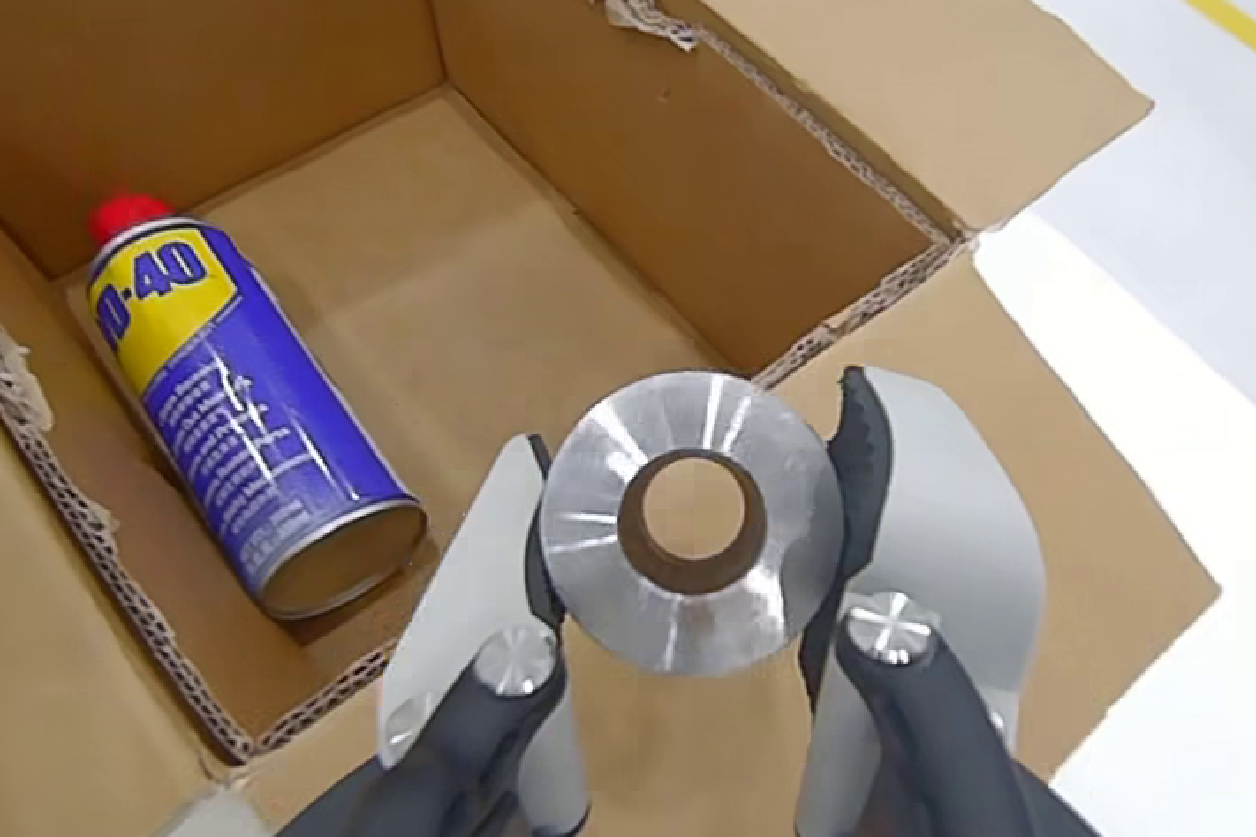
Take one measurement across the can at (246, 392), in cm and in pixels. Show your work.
True size: about 6.1 cm
Endpoints: (163, 451), (306, 350)
Size in pixels = sqrt((306 - 163)^2 + (451 - 350)^2) = 175 px
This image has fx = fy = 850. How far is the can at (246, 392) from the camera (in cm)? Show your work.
Depth = focal length * true size / size in pixels = 850 * 6.1 / 175 = 29.6 cm
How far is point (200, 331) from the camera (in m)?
0.310
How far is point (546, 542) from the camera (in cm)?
10.7
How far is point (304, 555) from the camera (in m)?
0.286
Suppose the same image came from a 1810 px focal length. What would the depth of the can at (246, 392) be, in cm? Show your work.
Depth = focal length * true size / size in pixels = 1810 * 6.1 / 175 = 63.1 cm
